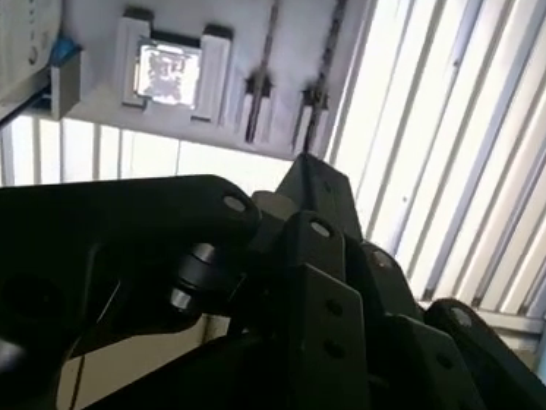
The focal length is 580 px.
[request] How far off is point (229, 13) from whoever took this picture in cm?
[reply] 33.6
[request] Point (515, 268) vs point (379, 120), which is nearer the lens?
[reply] point (379, 120)
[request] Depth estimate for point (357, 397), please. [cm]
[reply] 7.5
